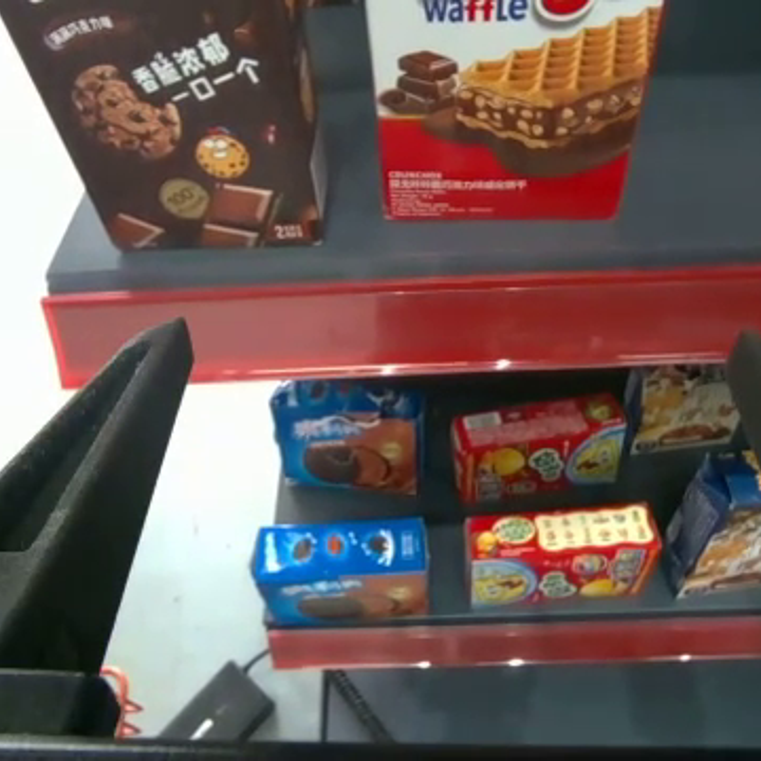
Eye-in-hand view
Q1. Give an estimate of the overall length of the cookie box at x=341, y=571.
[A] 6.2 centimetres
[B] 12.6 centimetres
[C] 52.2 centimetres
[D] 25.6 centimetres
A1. [B] 12.6 centimetres

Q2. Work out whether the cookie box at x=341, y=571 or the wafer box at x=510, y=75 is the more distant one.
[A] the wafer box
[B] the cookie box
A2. [B] the cookie box

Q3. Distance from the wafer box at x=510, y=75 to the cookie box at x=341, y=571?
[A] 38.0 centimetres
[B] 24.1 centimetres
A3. [A] 38.0 centimetres

